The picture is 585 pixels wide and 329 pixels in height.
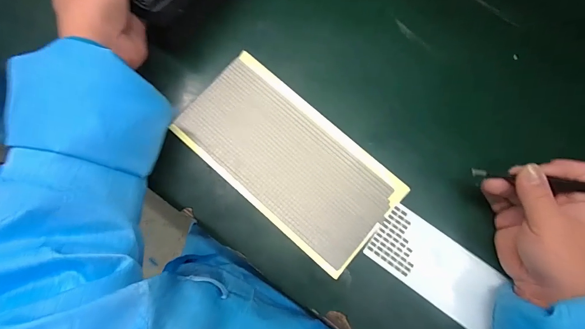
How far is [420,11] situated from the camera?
1.272 ft

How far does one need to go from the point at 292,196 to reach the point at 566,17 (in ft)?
1.475

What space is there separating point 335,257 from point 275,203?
8.1 cm

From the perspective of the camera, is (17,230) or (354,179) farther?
(354,179)

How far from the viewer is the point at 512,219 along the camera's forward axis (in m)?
0.308

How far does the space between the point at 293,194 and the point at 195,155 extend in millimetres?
111

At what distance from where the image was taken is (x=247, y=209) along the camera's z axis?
33.1 cm

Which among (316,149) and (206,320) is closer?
(206,320)

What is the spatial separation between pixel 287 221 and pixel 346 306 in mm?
101

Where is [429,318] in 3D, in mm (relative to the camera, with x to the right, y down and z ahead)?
(133, 150, 315)

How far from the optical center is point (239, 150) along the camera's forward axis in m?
0.343

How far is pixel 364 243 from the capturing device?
12.90 inches

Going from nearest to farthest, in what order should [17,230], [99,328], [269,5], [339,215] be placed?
[99,328] → [17,230] → [339,215] → [269,5]

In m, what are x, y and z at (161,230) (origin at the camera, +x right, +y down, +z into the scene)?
(-0.222, 0.113, 0.549)

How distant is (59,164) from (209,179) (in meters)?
0.133

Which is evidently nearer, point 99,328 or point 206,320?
point 99,328

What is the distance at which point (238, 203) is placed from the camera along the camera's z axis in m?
0.331

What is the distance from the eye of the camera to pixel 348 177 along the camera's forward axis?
0.338 metres

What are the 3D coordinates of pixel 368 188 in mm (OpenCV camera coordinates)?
(79, 25, 335)

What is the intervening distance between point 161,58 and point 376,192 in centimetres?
27.3

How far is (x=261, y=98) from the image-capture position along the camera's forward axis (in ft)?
1.155

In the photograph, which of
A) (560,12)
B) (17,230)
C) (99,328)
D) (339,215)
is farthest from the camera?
(560,12)

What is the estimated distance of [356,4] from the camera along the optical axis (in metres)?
0.403
